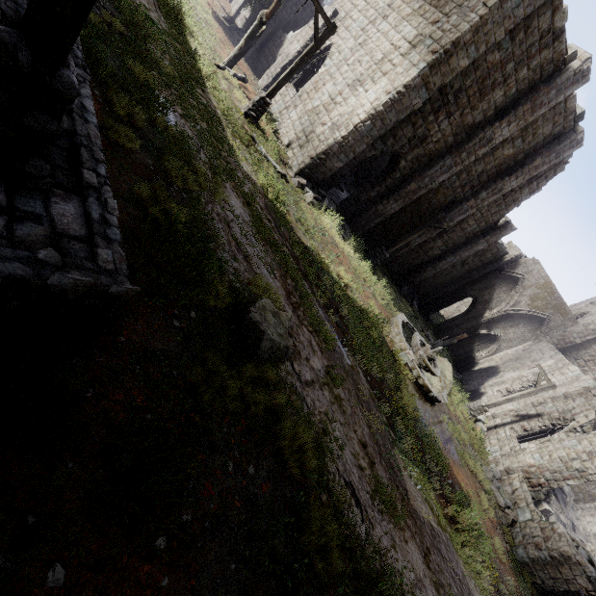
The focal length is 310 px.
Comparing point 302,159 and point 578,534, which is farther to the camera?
point 578,534

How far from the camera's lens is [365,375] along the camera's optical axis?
29.8ft

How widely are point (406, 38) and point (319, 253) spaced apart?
35.3 ft

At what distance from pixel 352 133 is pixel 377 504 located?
13484 mm

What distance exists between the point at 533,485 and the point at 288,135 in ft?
69.8

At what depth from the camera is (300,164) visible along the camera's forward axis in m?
14.7

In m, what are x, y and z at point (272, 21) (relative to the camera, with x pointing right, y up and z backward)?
(-1.87, 19.90, -22.04)

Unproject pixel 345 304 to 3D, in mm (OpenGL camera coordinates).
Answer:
(1664, -242, -10880)

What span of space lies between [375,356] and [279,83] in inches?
456

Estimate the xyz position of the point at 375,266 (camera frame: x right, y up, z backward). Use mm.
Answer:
(4665, 1916, -18694)

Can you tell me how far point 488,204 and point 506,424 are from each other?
13642 millimetres

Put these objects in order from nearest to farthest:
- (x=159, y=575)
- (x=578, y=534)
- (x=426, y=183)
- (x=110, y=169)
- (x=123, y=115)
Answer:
(x=159, y=575), (x=110, y=169), (x=123, y=115), (x=426, y=183), (x=578, y=534)

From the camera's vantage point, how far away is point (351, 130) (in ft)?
43.8

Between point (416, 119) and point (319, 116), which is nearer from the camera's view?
point (416, 119)

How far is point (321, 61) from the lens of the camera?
17821 millimetres

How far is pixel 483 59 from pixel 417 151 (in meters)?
4.08

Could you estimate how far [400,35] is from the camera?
13.7 meters

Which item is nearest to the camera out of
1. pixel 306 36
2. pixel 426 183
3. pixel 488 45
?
pixel 488 45

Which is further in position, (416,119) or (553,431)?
(553,431)

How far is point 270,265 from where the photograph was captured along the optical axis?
7905 mm

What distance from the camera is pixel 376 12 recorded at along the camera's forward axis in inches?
603

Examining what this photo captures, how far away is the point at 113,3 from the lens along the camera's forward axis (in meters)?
8.73

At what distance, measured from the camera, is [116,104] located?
621 cm
